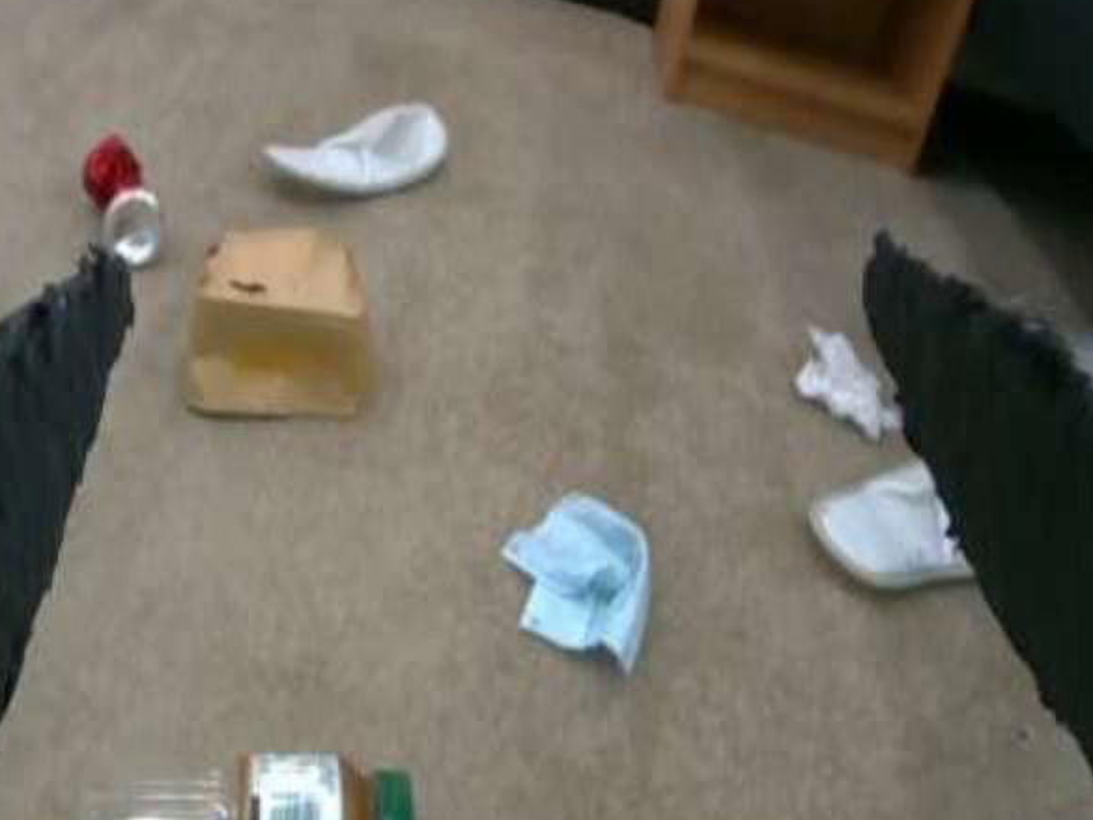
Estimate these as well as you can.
### Okay, the blue mask versus the green-capped bottle: which one's closer to the camera?
Looks like the green-capped bottle.

### Can the hand, opened 80 mm, get around the blue mask? Write 1 for yes and 0 for no.
0

